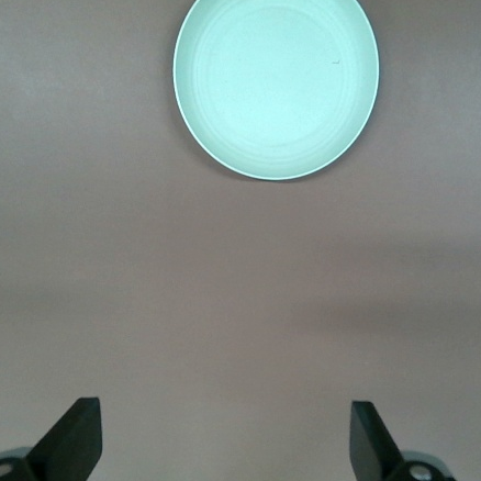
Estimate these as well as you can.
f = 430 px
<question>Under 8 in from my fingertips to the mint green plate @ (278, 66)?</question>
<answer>No.</answer>
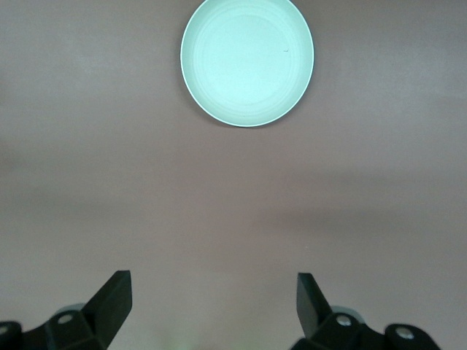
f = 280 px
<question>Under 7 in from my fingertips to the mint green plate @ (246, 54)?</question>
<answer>No.</answer>
